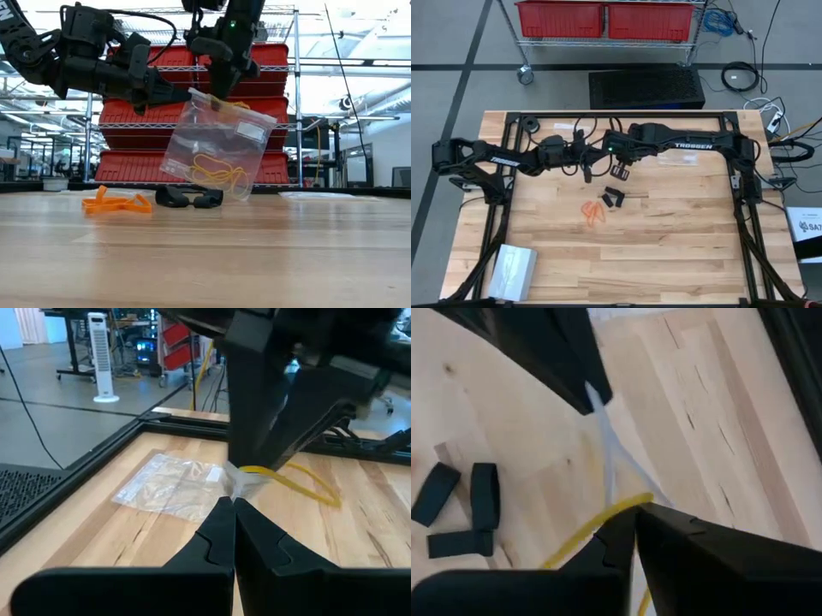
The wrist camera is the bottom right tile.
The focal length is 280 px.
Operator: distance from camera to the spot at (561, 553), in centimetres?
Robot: Close to 25.3 centimetres.
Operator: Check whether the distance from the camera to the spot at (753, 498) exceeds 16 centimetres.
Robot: Yes.
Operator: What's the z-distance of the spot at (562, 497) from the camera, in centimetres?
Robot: The depth is 25.6 centimetres.
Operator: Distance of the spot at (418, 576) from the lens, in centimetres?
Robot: Estimated at 22.8 centimetres.
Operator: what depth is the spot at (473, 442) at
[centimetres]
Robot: Its depth is about 24.2 centimetres.
